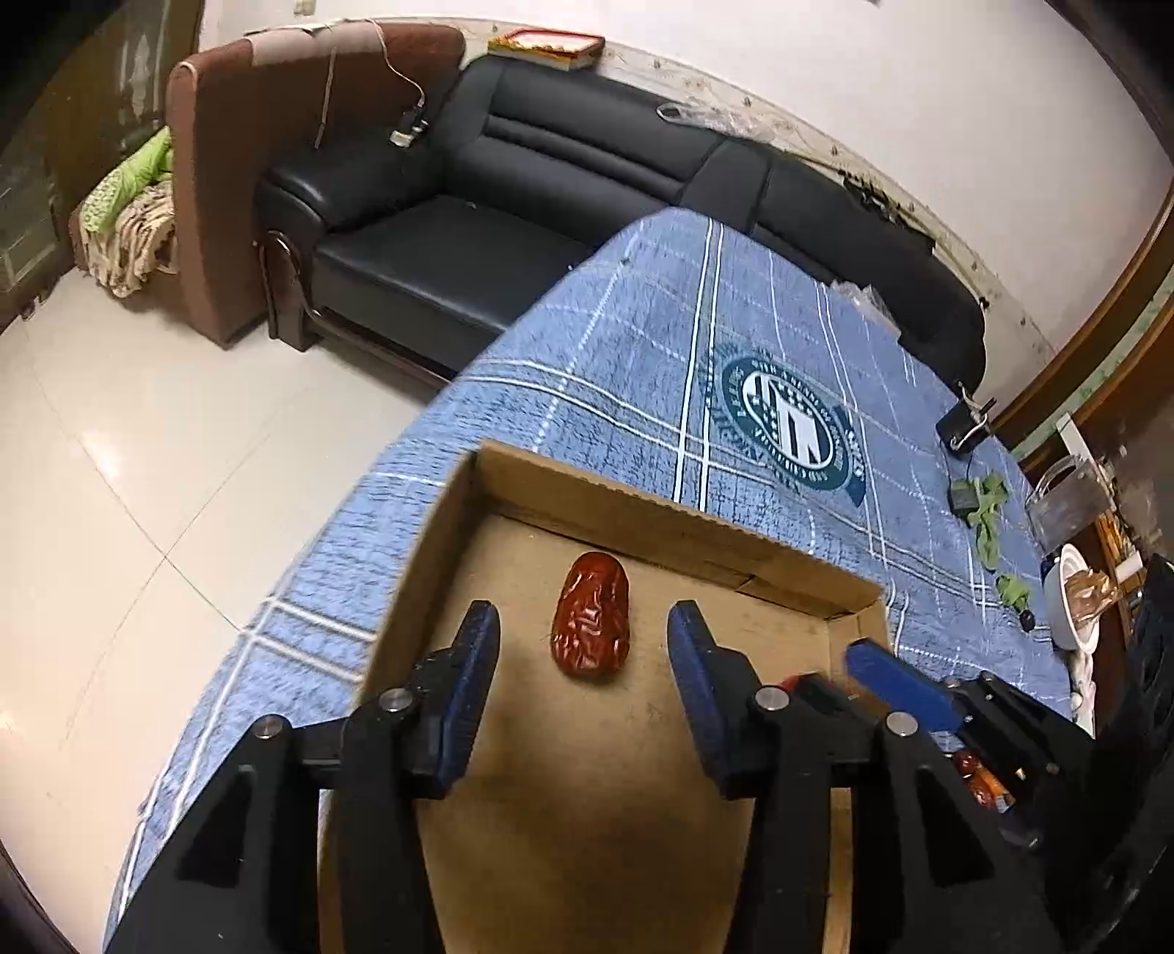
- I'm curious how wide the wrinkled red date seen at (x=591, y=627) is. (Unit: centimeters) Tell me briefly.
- The breadth of the wrinkled red date seen at (x=591, y=627) is about 2.5 cm.
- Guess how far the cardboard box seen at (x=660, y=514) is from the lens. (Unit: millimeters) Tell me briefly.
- The distance between the lens and the cardboard box seen at (x=660, y=514) is 163 mm.
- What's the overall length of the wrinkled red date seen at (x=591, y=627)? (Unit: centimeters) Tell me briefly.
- A ruler laid along the wrinkled red date seen at (x=591, y=627) would read about 4.4 cm.
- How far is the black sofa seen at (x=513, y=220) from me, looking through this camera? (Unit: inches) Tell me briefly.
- The range from the camera to the black sofa seen at (x=513, y=220) is 42.0 in.
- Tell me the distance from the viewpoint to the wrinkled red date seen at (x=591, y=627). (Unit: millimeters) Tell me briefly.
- The wrinkled red date seen at (x=591, y=627) has a depth from the camera of 138 mm.
